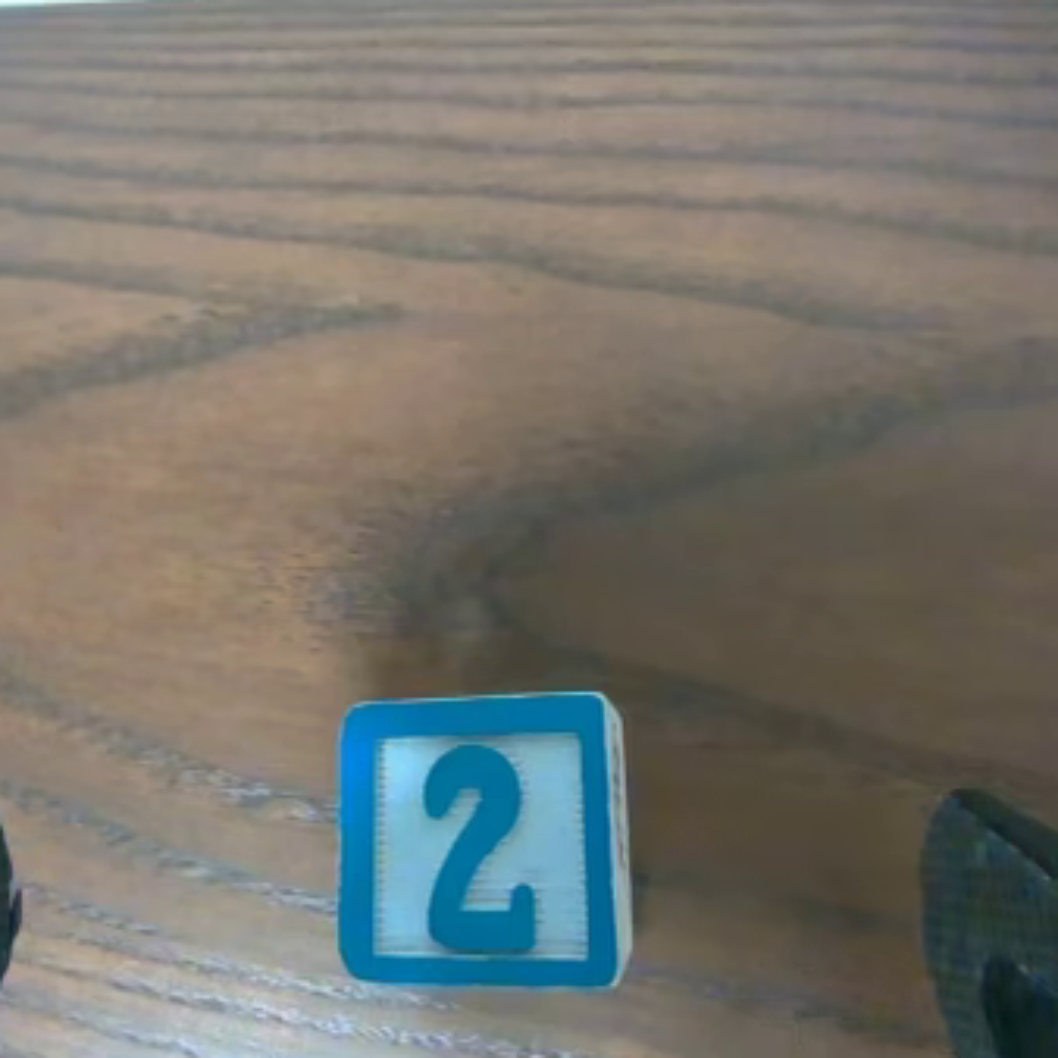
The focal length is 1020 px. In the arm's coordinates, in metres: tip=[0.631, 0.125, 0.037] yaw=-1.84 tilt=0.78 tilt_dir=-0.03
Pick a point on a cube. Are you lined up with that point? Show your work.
Cube: at (483, 777)
Spot straight below the gripper: (474, 876)
Gap right in the picture ≈ 0.001 m
Gap up in the picture ≈ 0.010 m
Picture right, in the arm's axes = (cos(yaw), sin(yaw)) = (cos(-1.84), sin(-1.84)) = (-0.266, -0.964)
Picture up, in the arm's axes = (-sin(yaw), cos(yaw)) = (0.964, -0.266)
Move = gap right * picture right + gap up * picture up = 0.001 * (-0.266, -0.964) + 0.010 * (0.964, -0.266) = (0.009, -0.004) m
Goal = tip + move = (0.631, 0.125) + (0.009, -0.004) = (0.640, 0.121) m
Distance to move = sqrt(0.009^2 + (-0.004)^2) = 0.010 m
Lined up (within 0.02 m)? 0.010 < 0.02, so yes
